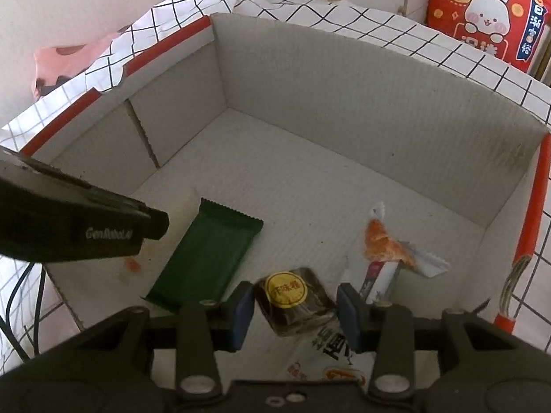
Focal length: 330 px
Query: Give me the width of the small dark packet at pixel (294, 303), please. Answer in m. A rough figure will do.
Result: 0.03m
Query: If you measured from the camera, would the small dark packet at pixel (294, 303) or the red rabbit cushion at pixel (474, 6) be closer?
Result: the small dark packet
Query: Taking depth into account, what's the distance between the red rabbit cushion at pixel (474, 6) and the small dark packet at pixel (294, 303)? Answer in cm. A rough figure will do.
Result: 90cm
